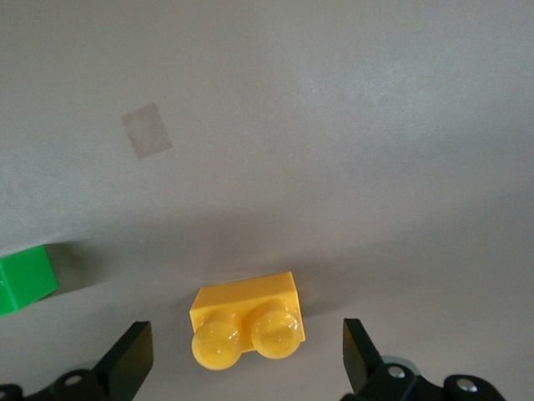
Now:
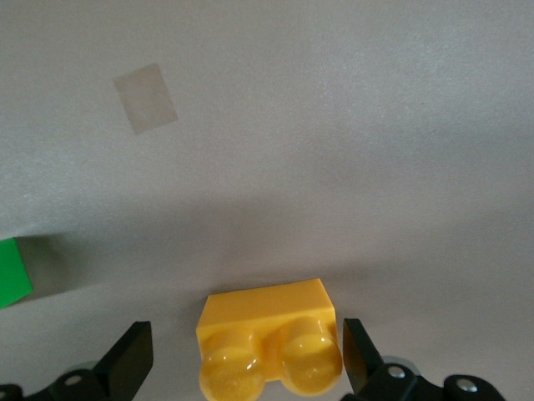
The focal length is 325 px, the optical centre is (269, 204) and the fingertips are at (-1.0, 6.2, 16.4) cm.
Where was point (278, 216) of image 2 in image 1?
[255, 222]
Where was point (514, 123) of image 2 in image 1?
[443, 141]
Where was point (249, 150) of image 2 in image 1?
[230, 170]
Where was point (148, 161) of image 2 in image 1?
[150, 180]
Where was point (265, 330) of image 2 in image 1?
[244, 310]
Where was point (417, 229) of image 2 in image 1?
[369, 229]
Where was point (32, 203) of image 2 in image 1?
[58, 216]
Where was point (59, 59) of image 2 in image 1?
[77, 103]
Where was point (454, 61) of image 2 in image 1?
[392, 93]
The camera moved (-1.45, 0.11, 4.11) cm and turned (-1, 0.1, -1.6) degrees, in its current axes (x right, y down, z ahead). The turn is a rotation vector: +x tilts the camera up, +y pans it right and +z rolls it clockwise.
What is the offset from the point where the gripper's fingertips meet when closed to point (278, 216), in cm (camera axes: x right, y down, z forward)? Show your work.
In image 1: (255, 222)
Lens distortion: small
Corrected for the turn = (255, 222) rotated by (1, -0.1, 1.6) degrees = (254, 216)
Disparity in x = 254 - 278 = -24 px
Pixels from centre = 254 - 269 = -15 px
Depth = (focal length * move right - pixels from centre * move ahead) / disparity = (325 * (-1.45) - (-15) * 4.11) / (-24) = (-471.25 - (-61.65)) / (-24) = -409.6 / (-24) = 17.1 cm
Right of the camera = (x - centre x) * depth / focal length = (278 - 269) * 17.1 / 325 = 0.5 cm
Down from the camera = (y - centre y) * depth / focal length = (216 - 204) * 17.1 / 325 = 0.6 cm
Offset = (right, down, depth) - fingertips = (0.5, 0.6, 17.1) - (-1.0, 6.2, 16.4) = (1.5, -5.6, 0.7) cm
Would closing now pinch that exact spot? no
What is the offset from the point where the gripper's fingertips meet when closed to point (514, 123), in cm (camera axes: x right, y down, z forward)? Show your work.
In image 1: (443, 141)
Lens distortion: small
Corrected for the turn = (443, 141) rotated by (1, -0.1, 1.6) degrees = (445, 140)
Disparity in x = 445 - 514 = -69 px
Pixels from centre = 445 - 269 = 176 px
Depth = (focal length * move right - pixels from centre * move ahead) / disparity = (325 * (-1.45) - 176 * 4.11) / (-69) = (-471.25 - 723.36) / (-69) = -1194.61 / (-69) = 17.3 cm
Right of the camera = (x - centre x) * depth / focal length = (514 - 269) * 17.3 / 325 = 13.0 cm
Down from the camera = (y - centre y) * depth / focal length = (123 - 204) * 17.3 / 325 = -4.3 cm
Offset = (right, down, depth) - fingertips = (13.0, -4.3, 17.3) - (-1.0, 6.2, 16.4) = (14.0, -10.5, 0.9) cm
Would closing now pinch that exact spot? no
